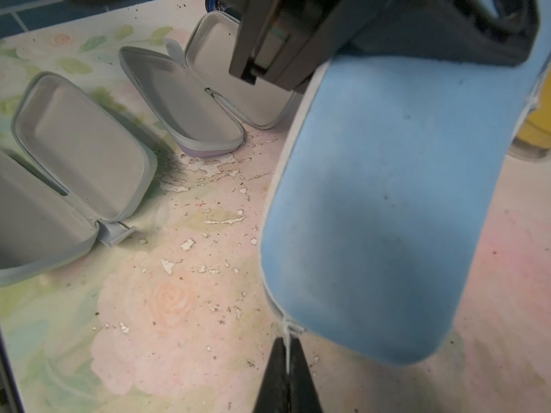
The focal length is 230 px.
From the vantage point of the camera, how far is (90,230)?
212 mm

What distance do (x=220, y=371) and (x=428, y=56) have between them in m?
0.22

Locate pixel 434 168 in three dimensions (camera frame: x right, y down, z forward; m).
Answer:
(0.061, -0.013, 0.087)

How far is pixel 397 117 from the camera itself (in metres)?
0.09

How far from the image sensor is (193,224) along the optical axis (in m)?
0.23

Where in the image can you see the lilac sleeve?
[198, 104]

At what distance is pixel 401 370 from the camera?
19.1 cm

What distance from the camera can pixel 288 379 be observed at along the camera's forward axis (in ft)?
0.23

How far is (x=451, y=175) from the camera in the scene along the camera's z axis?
0.09 m

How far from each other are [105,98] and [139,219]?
0.18m

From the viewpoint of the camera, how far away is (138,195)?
0.22 metres

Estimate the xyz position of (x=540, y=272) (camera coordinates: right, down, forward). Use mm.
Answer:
(294, 68, 246)

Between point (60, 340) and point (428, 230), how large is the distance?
263mm

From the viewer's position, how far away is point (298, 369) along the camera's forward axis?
74mm

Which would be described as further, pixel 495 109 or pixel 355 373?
pixel 355 373

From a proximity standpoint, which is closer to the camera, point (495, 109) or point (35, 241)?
point (495, 109)

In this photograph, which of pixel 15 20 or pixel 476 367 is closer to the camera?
pixel 476 367

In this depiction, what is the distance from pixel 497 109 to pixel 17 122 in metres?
0.39
